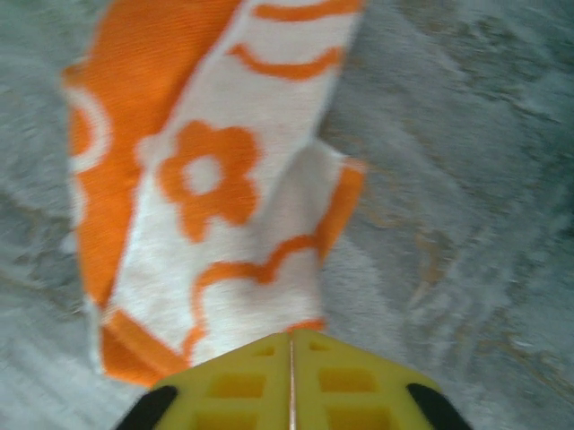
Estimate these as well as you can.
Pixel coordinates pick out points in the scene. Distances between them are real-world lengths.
Straight-line distance, the spot at (221, 309) to the spot at (396, 55)?
Close to 171 mm.
Camera-to-spot at (396, 55) range?
Depth: 203 mm.
Does the spot at (404, 43) lie farther from the camera than the spot at (270, 384)?
yes
